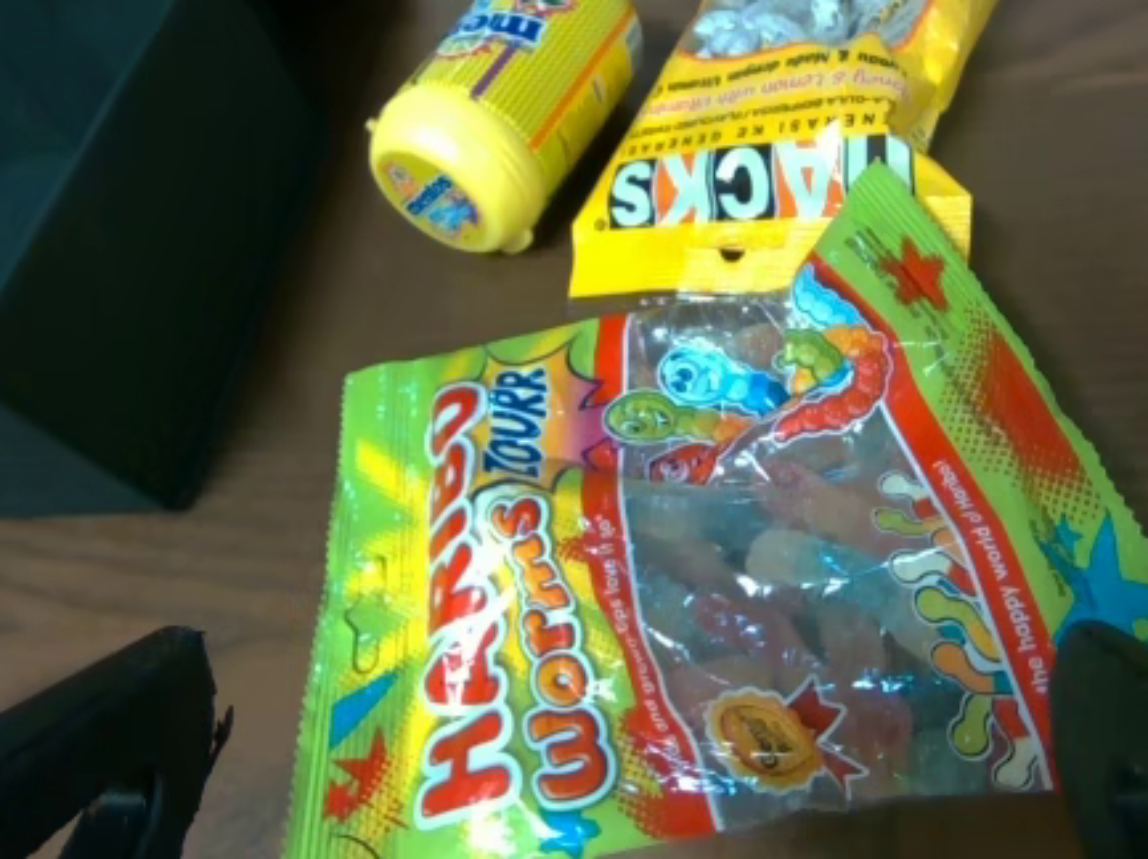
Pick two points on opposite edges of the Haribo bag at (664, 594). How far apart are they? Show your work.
Physical size ≈ 18.5 cm
Edge pixels: (300, 740), (1076, 431)
Apparent size = √((1076 - 300)² + (740 - 431)²) = 835 px
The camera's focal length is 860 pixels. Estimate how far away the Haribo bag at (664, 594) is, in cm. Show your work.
Depth = focal length × physical size / apparent size = 860 × 18.5 / 835 = 19.1 cm
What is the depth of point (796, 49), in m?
0.25
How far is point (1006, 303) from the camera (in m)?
0.23
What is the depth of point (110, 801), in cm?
8.2
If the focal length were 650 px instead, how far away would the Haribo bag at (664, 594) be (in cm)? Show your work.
Depth = focal length × physical size / apparent size = 650 × 18.5 / 835 = 14.4 cm
